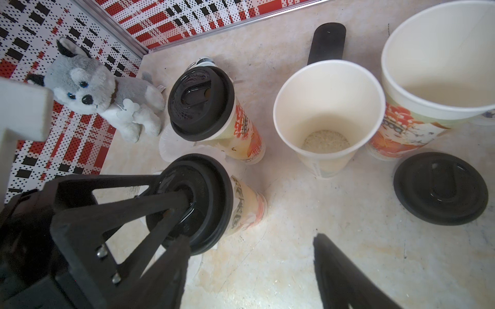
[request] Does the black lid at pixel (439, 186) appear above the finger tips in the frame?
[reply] yes
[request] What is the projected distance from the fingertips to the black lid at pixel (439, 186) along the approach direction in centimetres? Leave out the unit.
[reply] 12.2
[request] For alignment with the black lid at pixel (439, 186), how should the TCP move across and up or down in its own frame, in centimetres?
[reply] 24.5 right, 5.0 down
